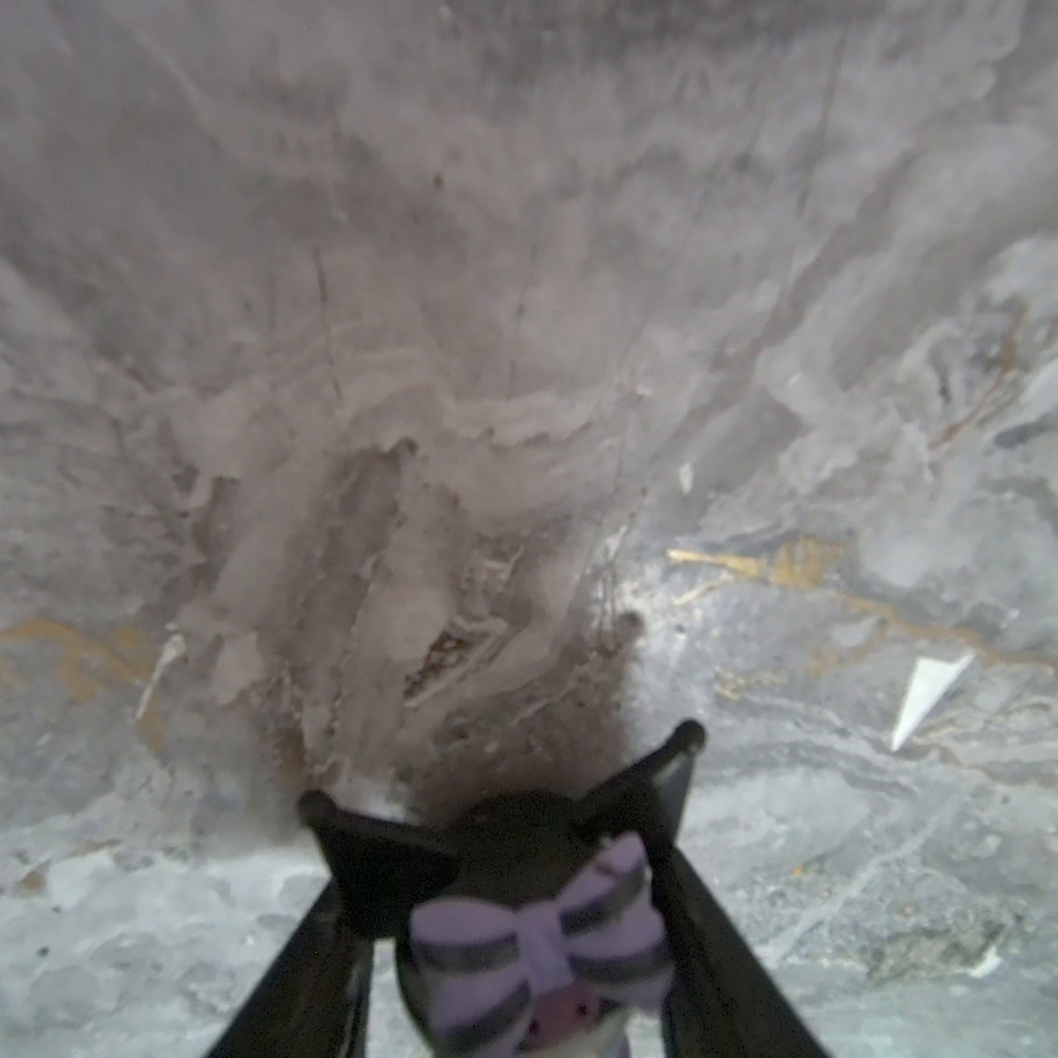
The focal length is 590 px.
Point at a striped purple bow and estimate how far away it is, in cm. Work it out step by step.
Position in the image: (521, 972)
Endpoints: (427, 988), (660, 917)
Span in the image = √((660 - 427)² + (988 - 917)²) = 244 px
Physical span ≈ 2.9 cm
Depth = focal length × physical span / span in the image = 590 × 2.9 / 244 = 7.0 cm
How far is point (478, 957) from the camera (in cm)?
6.9
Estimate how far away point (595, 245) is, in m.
0.066
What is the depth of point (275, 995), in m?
0.067
